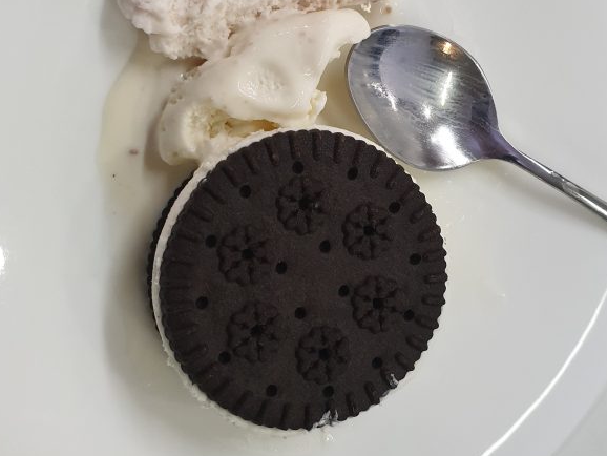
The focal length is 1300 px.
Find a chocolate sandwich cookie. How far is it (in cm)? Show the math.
Pixel: (298, 277)
Edges: (208, 398), (391, 159)
Size in the image = √((391 - 208)² + (398 - 159)²) = 301 px
True size ≈ 7.2 cm
Distance = focal length · true size / size in the image = 1300 · 7.2 / 301 = 31.1 cm
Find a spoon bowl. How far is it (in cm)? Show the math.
Pixel: (423, 98)
Edges: (360, 42), (497, 156)
Size in the image = √((497 - 360)² + (156 - 42)²) = 178 px
True size ≈ 4.6 cm
Distance = focal length · true size / size in the image = 1300 · 4.6 / 178 = 33.6 cm
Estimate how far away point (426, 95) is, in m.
0.336
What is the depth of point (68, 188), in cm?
31.0
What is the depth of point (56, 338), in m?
0.307
